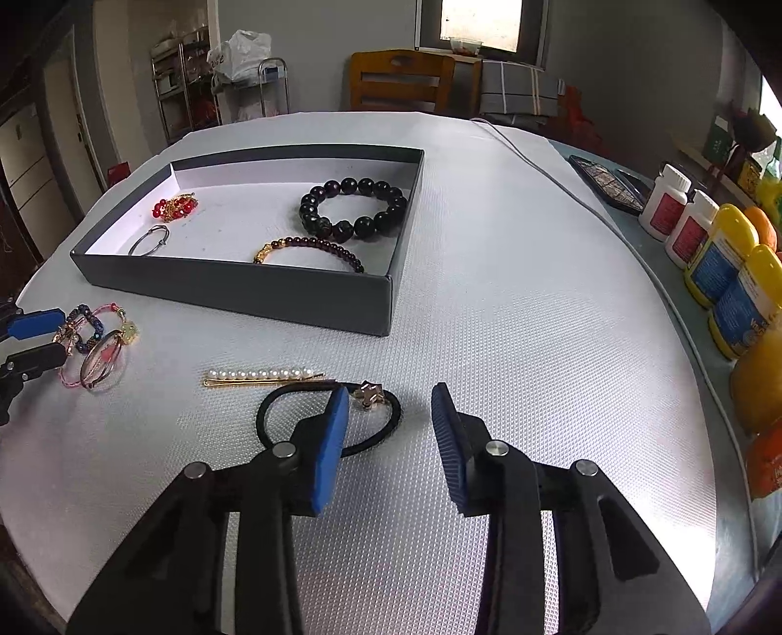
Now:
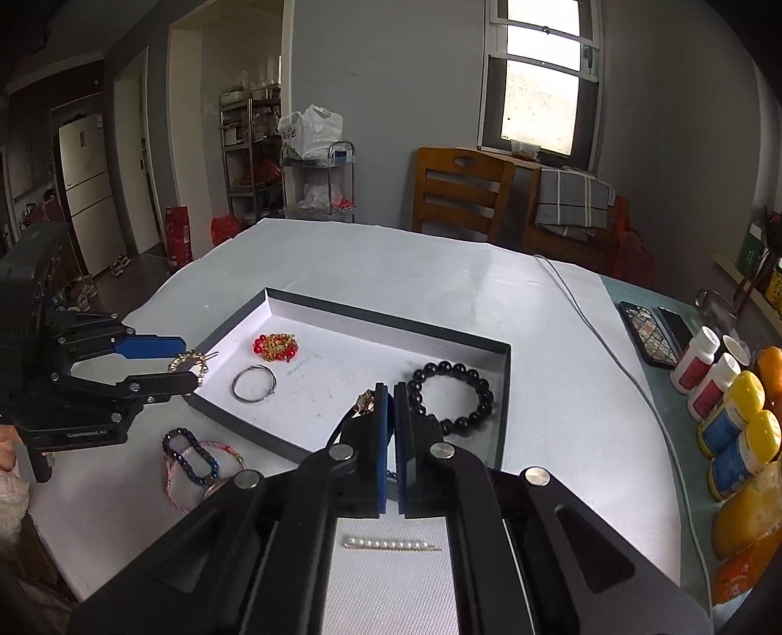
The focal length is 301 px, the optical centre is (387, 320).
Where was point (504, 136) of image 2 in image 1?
[443, 36]
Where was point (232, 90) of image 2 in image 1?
[162, 40]
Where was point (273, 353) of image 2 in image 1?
[172, 213]
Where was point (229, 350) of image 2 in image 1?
[134, 225]
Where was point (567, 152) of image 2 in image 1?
[512, 49]
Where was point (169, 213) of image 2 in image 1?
[111, 173]
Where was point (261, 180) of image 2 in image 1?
[199, 120]
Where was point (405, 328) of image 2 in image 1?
[307, 155]
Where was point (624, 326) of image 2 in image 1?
[577, 173]
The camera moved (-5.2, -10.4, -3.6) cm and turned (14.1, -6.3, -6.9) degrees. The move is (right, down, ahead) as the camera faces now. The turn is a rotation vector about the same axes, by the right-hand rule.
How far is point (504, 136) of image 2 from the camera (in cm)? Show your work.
In image 1: (443, 36)
Lens distortion: too large to triangulate
Depth ~ 108.1 cm
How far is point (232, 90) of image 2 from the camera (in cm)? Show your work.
In image 1: (162, 40)
Lens distortion: too large to triangulate
Depth ~ 166.4 cm
